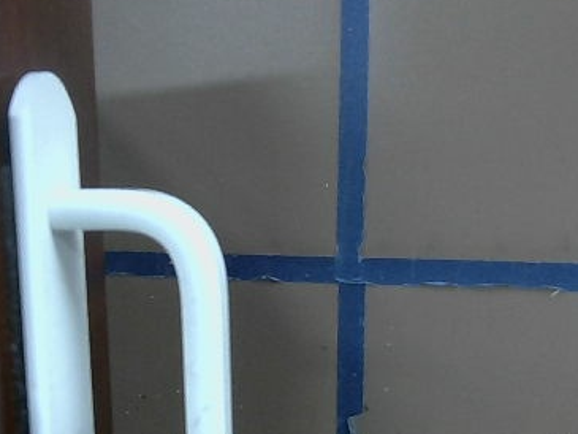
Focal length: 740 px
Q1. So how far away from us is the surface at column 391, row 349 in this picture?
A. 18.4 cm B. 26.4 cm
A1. B

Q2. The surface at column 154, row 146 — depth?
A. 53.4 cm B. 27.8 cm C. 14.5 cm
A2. B

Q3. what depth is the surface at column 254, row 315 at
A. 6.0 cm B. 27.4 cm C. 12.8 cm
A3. B

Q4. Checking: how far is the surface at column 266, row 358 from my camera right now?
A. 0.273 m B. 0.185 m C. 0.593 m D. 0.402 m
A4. A

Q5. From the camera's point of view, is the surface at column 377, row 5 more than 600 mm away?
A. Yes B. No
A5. B

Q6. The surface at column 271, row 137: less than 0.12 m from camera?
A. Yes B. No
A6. B

